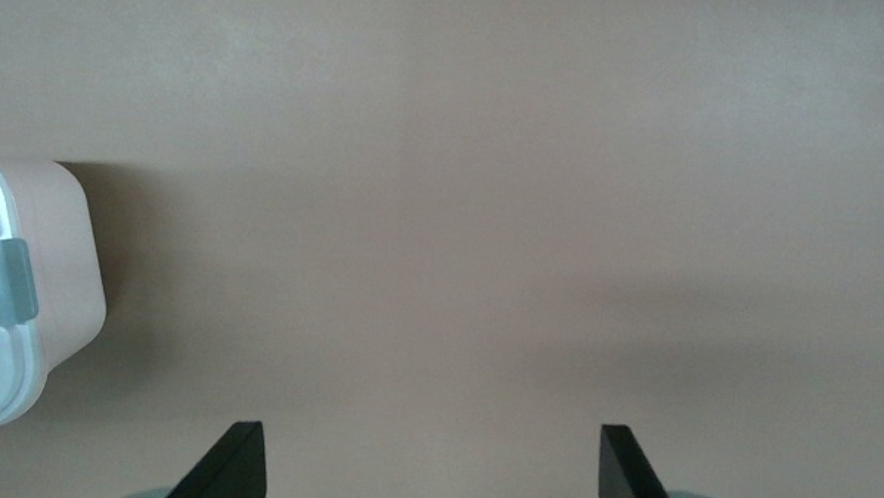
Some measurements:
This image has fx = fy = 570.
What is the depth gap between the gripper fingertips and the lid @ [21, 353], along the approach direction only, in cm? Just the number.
27.8
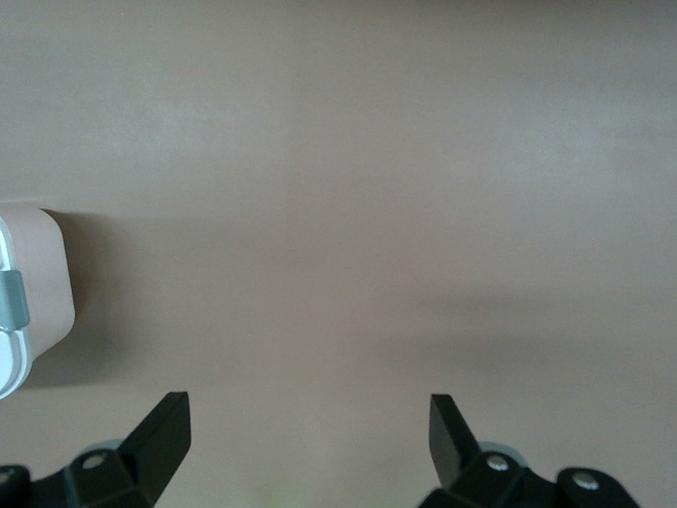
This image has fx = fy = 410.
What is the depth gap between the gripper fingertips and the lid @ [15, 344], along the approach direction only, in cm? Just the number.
27.9
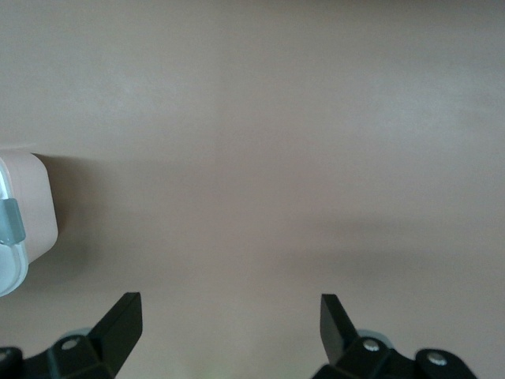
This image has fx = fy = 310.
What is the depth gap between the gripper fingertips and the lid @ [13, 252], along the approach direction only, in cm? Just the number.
27.9
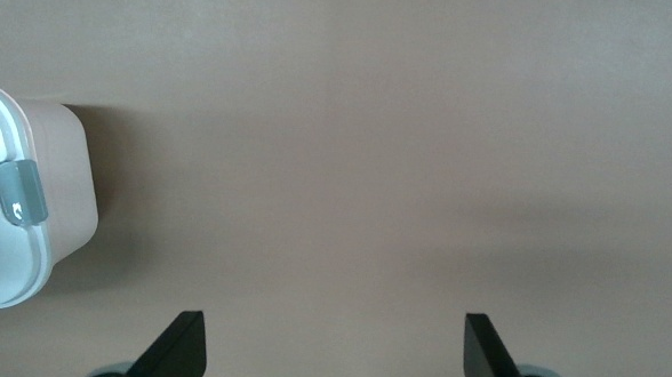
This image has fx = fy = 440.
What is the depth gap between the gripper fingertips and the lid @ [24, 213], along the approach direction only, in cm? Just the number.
27.0
